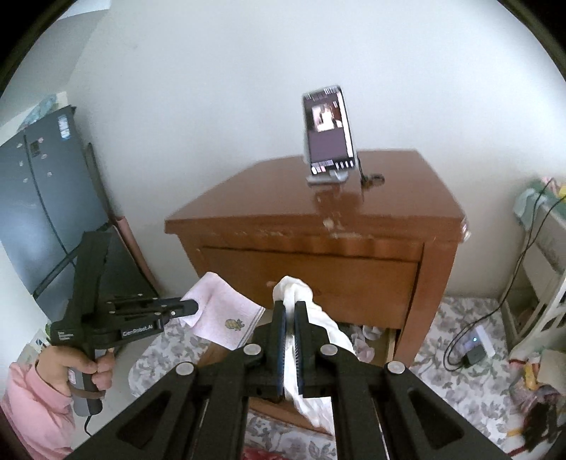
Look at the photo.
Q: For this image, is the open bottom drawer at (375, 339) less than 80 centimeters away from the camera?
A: Yes
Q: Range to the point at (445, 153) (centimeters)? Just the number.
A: 41.5
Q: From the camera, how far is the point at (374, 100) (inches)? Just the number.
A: 16.6
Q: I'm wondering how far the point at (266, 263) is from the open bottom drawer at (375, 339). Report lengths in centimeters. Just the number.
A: 28.2
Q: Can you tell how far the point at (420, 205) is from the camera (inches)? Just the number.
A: 8.4
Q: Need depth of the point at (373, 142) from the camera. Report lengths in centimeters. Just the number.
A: 49.2
